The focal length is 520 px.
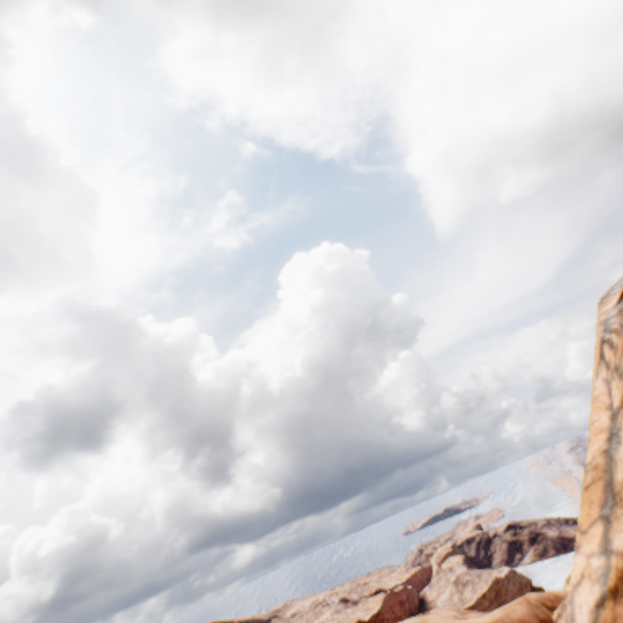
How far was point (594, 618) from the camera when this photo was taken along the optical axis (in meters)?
5.73

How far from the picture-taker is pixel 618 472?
6.31 metres

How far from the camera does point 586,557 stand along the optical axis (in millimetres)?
6276

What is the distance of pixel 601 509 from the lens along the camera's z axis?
20.9 ft

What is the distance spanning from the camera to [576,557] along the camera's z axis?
646 cm

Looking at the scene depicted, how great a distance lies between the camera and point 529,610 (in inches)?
534

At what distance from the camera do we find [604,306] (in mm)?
9340

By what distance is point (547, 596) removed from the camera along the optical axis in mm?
14300
